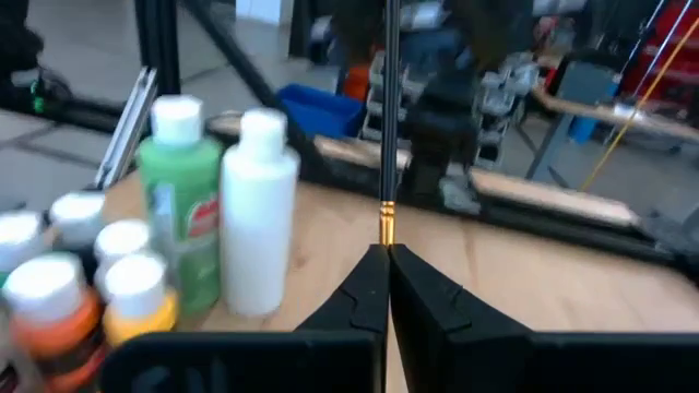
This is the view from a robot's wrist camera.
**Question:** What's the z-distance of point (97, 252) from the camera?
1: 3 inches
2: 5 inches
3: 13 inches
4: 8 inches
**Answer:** 4

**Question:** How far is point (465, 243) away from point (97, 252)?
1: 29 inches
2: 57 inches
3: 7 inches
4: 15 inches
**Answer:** 4

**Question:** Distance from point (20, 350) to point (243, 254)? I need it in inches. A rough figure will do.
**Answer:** 5 inches

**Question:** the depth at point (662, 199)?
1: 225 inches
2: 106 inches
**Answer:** 2

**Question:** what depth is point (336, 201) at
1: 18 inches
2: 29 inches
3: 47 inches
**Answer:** 1

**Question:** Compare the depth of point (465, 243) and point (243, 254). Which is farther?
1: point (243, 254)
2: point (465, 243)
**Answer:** 2

